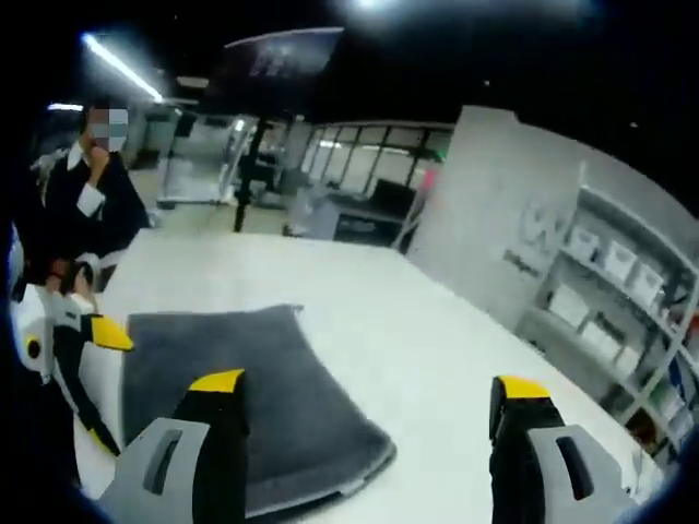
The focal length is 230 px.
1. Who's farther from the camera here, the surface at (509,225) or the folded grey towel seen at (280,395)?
The surface at (509,225)
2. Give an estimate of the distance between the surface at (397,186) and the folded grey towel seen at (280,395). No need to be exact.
12 feet
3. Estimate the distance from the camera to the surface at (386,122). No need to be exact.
13 feet
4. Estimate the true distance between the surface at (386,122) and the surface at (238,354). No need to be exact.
16 feet
